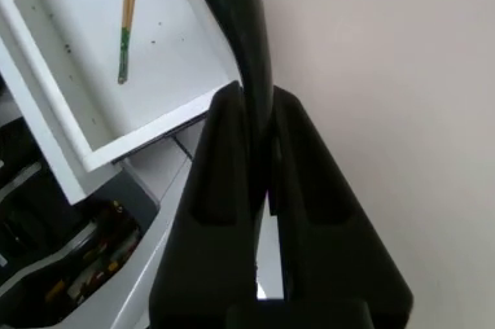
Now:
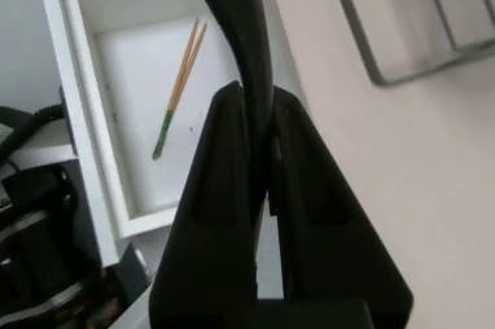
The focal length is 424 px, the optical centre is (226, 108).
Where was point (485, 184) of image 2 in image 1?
[445, 1]
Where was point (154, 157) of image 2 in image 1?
[120, 81]
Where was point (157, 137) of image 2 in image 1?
[118, 61]
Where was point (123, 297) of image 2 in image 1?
[140, 228]
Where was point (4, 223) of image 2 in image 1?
[2, 182]
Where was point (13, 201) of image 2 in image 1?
[3, 159]
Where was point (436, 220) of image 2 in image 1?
[379, 65]
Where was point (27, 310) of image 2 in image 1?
[48, 258]
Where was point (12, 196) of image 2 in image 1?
[0, 154]
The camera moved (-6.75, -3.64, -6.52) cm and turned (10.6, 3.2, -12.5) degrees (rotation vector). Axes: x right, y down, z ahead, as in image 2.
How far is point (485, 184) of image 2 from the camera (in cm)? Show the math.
Match in image 1: (445, 1)
Lens distortion: small
Without the rotation = (445, 1) rotated by (-10.6, -3.2, 12.5) degrees = (421, 127)
Shift in x = 421 - 485 = -64 px
Pixels from centre = 421 - 226 = 195 px
Depth = (focal length * move right - pixels from centre * move ahead) / shift = (424 * (-6.75) - 195 * (-6.52)) / (-64) = (-2862 - (-1271.4)) / (-64) = -1590.6 / (-64) = 24.9 cm
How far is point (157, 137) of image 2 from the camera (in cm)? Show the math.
Match in image 1: (118, 61)
Lens distortion: small
Without the rotation = (118, 61) rotated by (-10.6, -3.2, 12.5) degrees = (98, 114)
Shift in x = 98 - 157 = -59 px
Pixels from centre = 98 - 226 = -128 px
Depth = (focal length * move right - pixels from centre * move ahead) / shift = (424 * (-6.75) - (-128) * (-6.52)) / (-59) = (-2862 - 834.56) / (-59) = -3696.56 / (-59) = 62.7 cm
